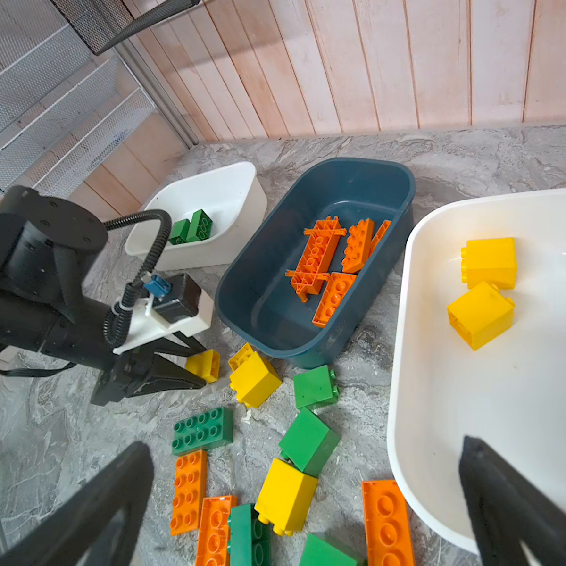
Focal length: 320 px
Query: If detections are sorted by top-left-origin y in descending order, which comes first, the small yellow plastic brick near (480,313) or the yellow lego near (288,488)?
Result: the yellow lego
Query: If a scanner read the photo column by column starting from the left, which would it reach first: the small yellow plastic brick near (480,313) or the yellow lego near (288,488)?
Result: the yellow lego
